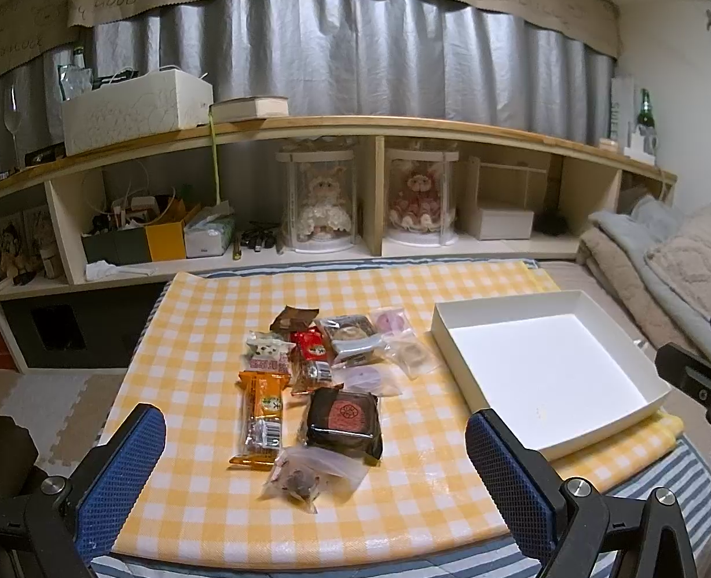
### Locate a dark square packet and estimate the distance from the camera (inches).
column 344, row 417, 15.4in

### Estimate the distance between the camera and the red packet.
19.9in

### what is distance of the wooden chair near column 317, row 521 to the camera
Not in frame

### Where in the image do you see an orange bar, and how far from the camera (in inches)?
column 260, row 411, 15.2in

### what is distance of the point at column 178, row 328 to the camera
20.5in

